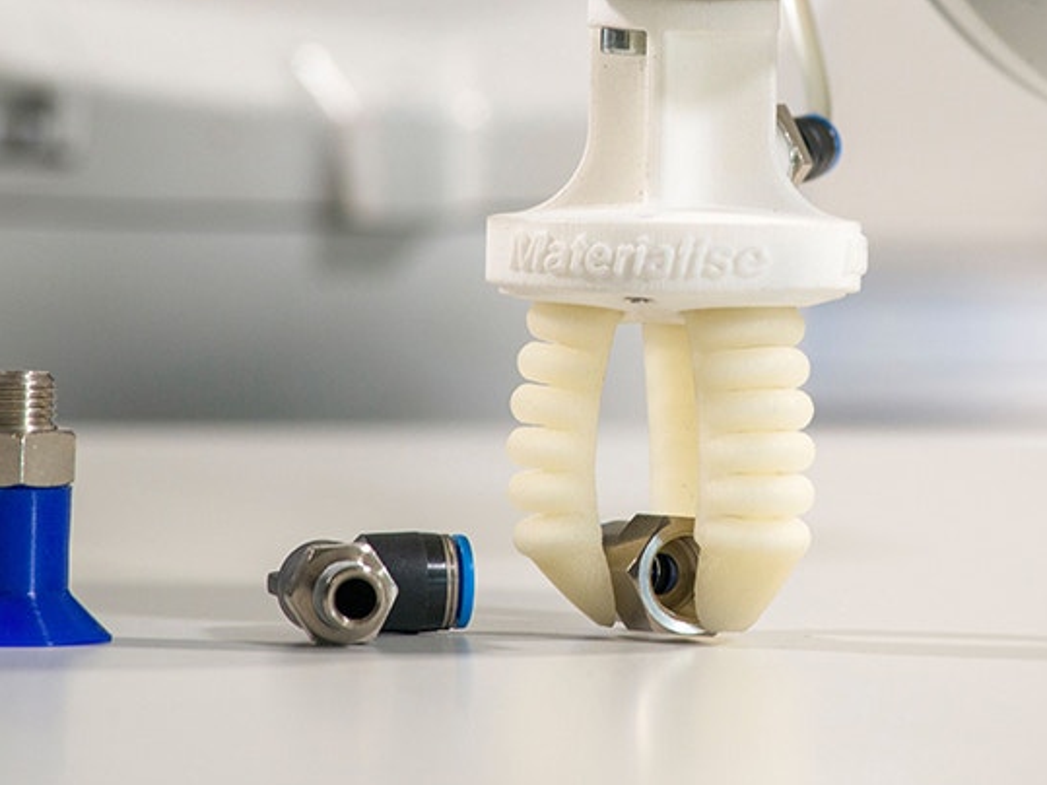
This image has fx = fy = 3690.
**What's the distance from my viewpoint to the blue suction cup at pixel (8, 574)?**
Around 439 millimeters.

**From where this photo was taken, how far away is the metal hex nut at pixel (10, 457)?**
432 millimeters, roughly.

**200 millimeters — is the flexible pneumatic finger at pixel (748, 459) closer than that to the camera?**
no

**If you measured straight from the flexible pneumatic finger at pixel (748, 459) to the spot at pixel (628, 203) with a ruler, what would you get?**
Best guess: 33 millimeters.

**Can you tell how far the spot at pixel (661, 574) is from the camera?**
The camera is 456 millimeters from the spot at pixel (661, 574).

**What is the distance between the camera and the spot at pixel (717, 144)?**
436 millimeters from the camera.

**Please give distance of the blue suction cup at pixel (8, 574) from the metal hex nut at pixel (10, 457).**
About 16 millimeters.

**camera to the spot at pixel (24, 442) distance pls**
Somewhere near 431 millimeters.

